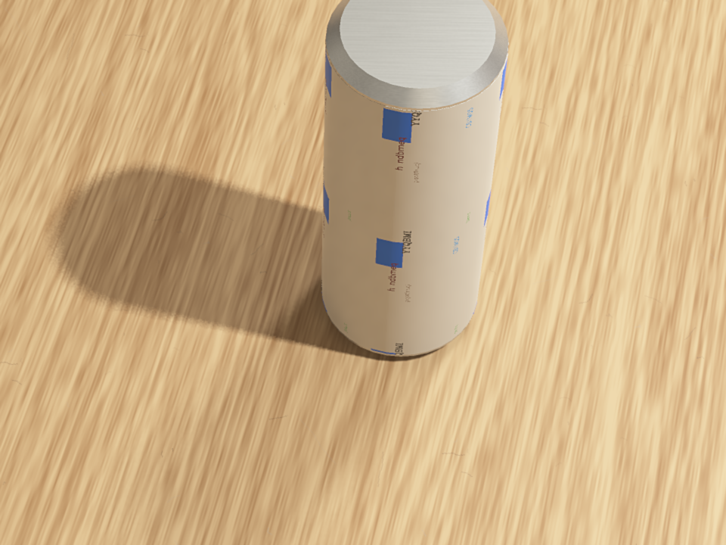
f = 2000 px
Q: distance from camera to the surface at column 713, row 420? In centimetres, please. A rough figure will do. Say it as you would aloud.
A: Sixty-six centimetres
Q: How far do you reckon the surface at column 383, row 221 is from the can at pixel column 408, row 166? In centimetres, please. A rough figure will do. Say it as you would aloud.
A: Three centimetres
Q: Depth to the can at pixel column 408, row 166, please. In centimetres, please. A rough figure will do. Say it as you would aloud.
A: Fifty-nine centimetres
Q: which one closer to camera, the surface at column 395, row 4 or the surface at column 222, row 327?
A: The surface at column 395, row 4
